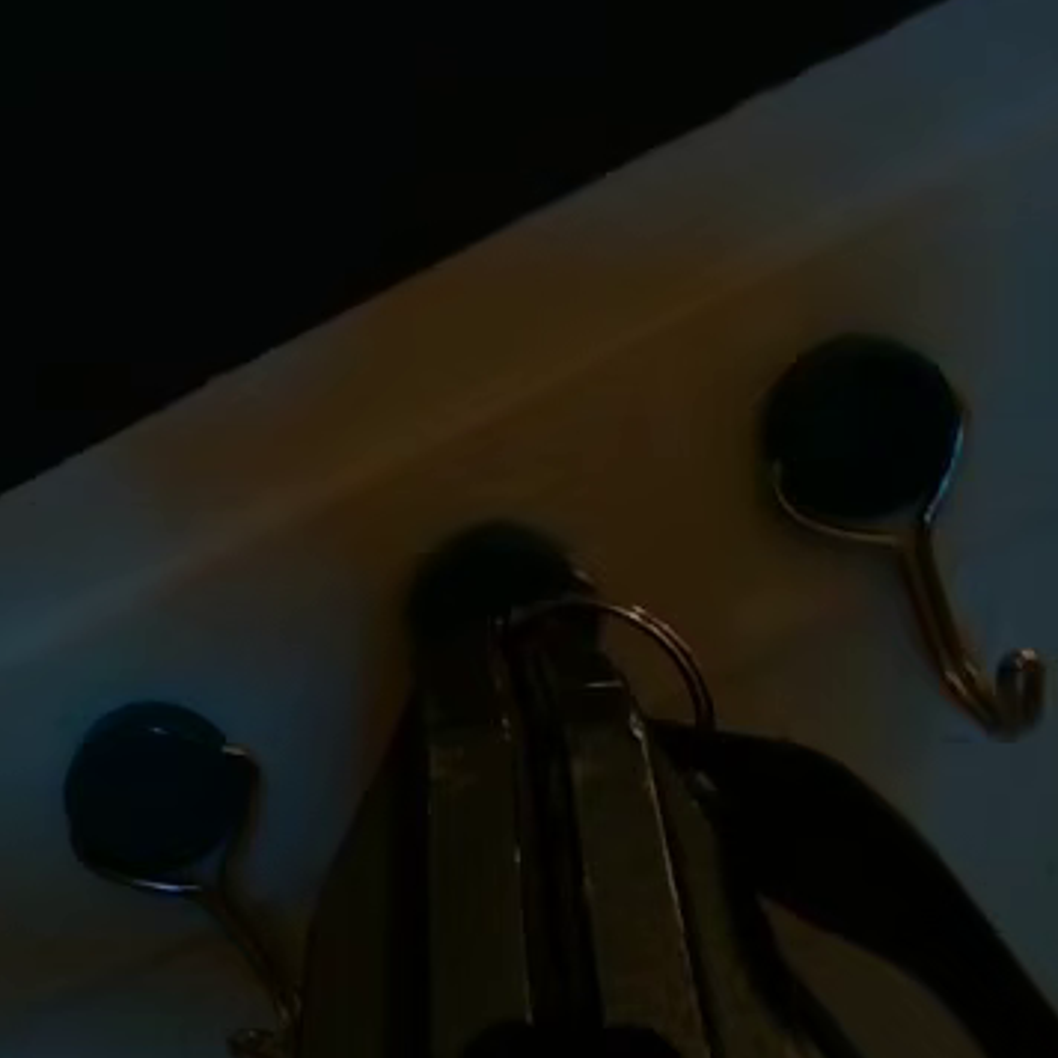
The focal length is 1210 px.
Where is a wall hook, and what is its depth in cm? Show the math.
Position in the image: (863, 432)
Endpoints: (833, 339), (942, 681)
Apparent size = sqrt((942 - 833)^2 + (681 - 339)^2) = 359 px
Physical size: about 3.9 cm
Distance from the camera = focal length * physical size / apparent size = 1210 * 3.9 / 359 = 13.1 cm
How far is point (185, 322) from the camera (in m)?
0.126
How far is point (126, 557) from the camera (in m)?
0.127
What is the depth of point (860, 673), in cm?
12.9
